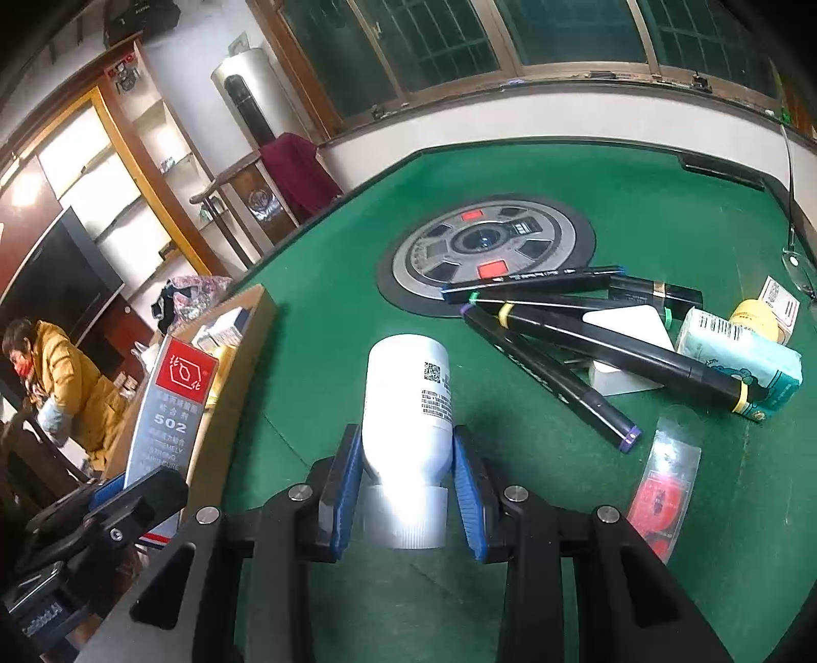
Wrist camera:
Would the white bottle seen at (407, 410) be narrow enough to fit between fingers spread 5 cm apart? Yes
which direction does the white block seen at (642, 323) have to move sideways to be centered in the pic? Left
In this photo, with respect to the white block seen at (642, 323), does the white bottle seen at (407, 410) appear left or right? Left
